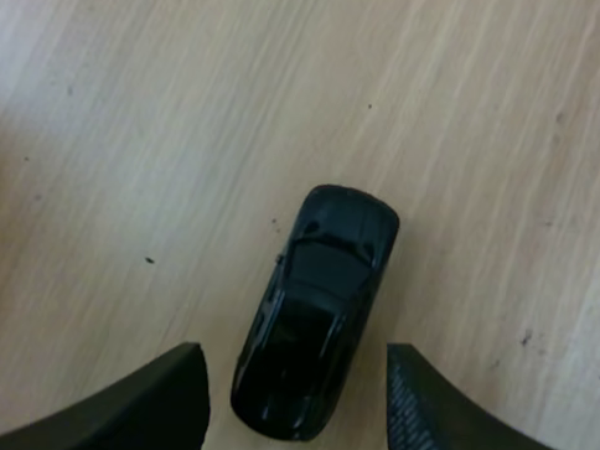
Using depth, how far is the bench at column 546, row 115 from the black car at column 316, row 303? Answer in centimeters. 8.8 cm.
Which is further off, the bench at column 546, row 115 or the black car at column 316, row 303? The bench.
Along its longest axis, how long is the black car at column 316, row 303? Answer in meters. 0.067 m.
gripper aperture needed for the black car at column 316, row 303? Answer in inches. 1.1 in.
